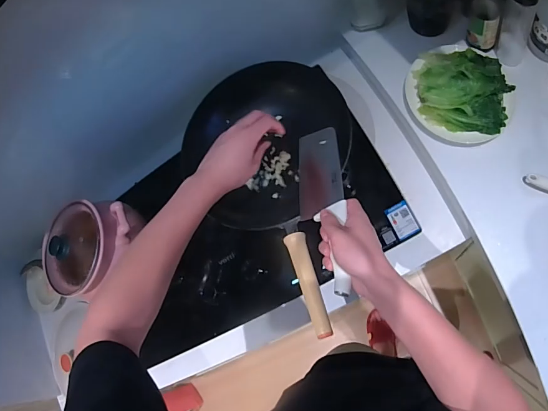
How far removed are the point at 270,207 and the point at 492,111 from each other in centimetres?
43.6

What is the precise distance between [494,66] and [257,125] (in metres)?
0.450

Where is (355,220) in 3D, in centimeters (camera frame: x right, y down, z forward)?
(10.1, 1.8, 47.6)

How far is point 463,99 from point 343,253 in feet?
1.202

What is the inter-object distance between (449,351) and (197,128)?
1.901ft

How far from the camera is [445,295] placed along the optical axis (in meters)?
1.312

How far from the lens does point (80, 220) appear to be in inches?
26.67

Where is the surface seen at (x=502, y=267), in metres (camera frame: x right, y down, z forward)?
(0.382, 0.090, 0.556)

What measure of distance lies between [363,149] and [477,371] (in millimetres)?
517

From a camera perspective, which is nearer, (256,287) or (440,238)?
(440,238)

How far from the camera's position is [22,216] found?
2.793 ft

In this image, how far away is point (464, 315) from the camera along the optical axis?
124.7 cm

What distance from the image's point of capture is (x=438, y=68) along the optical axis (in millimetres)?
605

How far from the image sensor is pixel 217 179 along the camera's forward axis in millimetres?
503

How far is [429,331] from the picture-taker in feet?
1.217

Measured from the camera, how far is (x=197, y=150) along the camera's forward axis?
2.351 feet

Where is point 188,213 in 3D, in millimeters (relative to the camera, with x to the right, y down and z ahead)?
(-106, 8, 471)

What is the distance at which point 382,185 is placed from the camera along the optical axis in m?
0.733

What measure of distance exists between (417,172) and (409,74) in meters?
0.192
